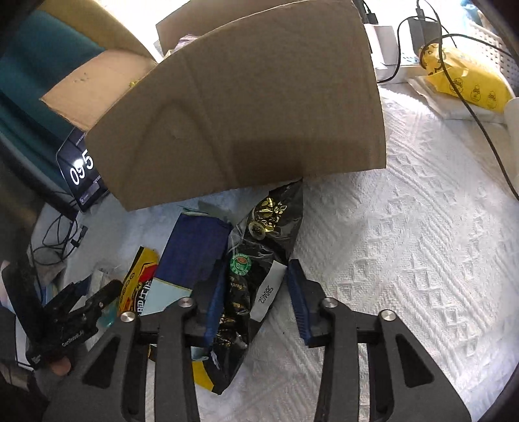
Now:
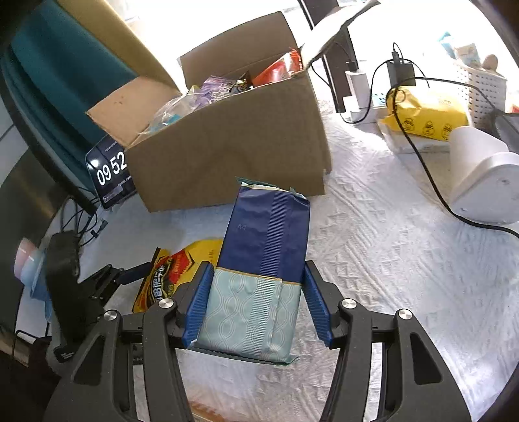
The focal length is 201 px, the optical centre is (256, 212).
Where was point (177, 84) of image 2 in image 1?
[153, 54]
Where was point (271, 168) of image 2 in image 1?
[309, 129]
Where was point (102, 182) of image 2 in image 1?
[76, 182]
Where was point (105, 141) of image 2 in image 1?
[74, 134]
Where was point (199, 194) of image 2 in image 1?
[190, 181]
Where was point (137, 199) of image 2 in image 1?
[113, 197]
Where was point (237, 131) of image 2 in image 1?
[250, 71]
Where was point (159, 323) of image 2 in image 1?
on the gripper
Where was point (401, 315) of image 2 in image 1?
on the gripper
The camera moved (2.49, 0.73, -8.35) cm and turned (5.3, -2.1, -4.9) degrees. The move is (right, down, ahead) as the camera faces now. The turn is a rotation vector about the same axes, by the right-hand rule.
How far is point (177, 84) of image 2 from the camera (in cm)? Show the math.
Same point in image 1: (153, 54)
Lens distortion: too large to triangulate
Estimated depth ≈ 37.1 cm
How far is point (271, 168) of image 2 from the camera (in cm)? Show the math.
Same point in image 1: (309, 129)
Lens distortion: too large to triangulate
Estimated depth ≈ 19.7 cm
